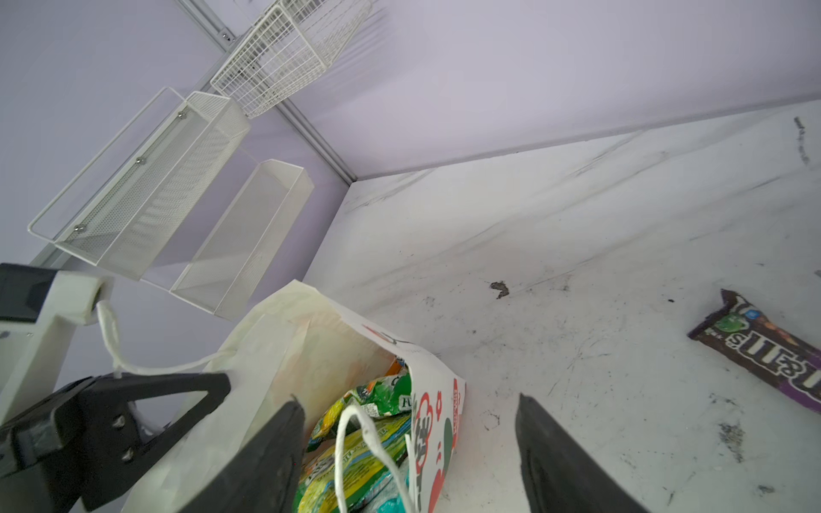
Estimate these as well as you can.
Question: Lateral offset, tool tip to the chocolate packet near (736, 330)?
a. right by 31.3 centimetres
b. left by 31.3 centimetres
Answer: a.

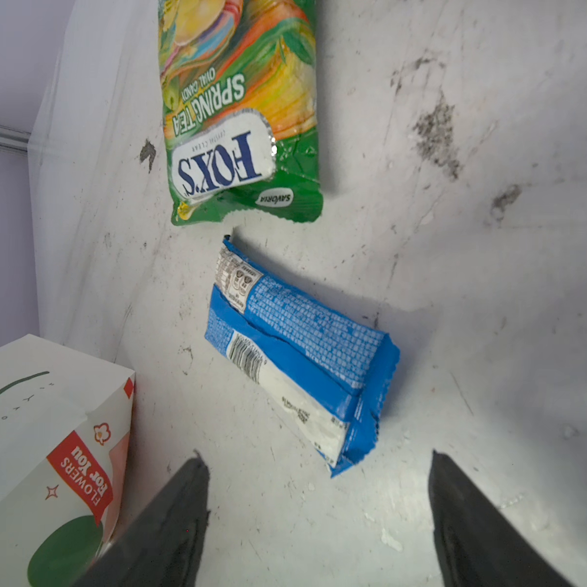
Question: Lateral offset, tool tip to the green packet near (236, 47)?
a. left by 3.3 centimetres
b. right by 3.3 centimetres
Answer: a.

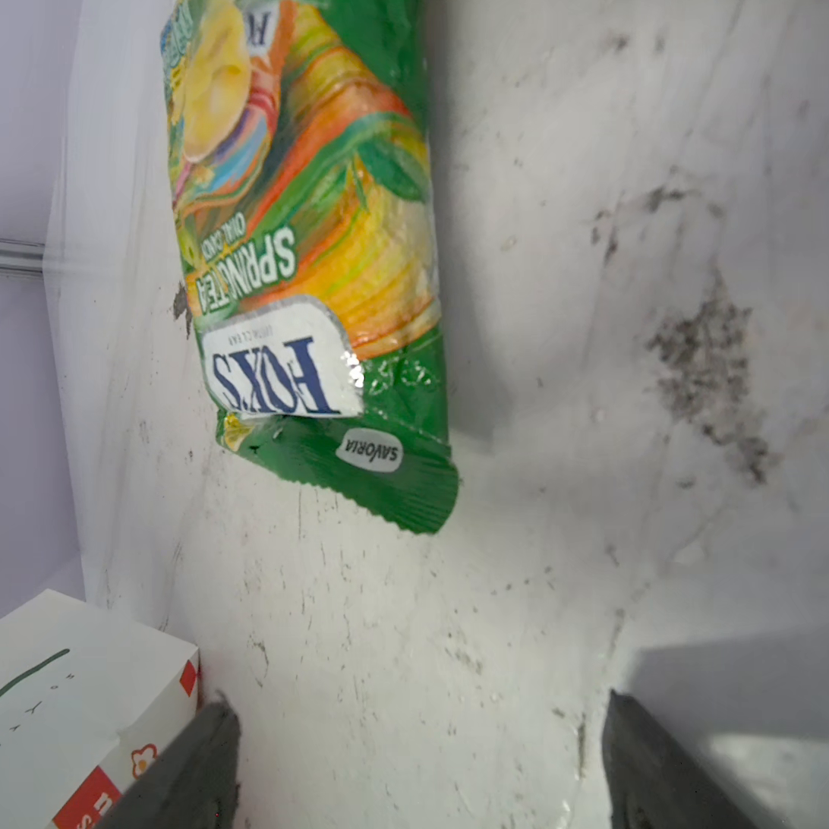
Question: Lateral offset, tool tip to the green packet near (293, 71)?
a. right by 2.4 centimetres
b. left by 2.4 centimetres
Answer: b.

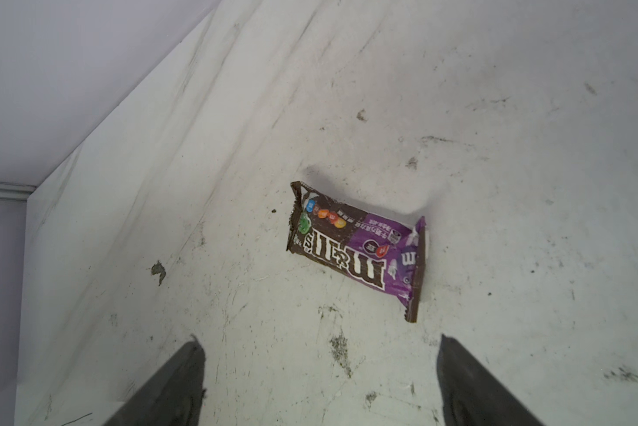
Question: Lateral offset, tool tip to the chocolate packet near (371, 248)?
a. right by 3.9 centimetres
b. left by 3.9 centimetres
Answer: a.

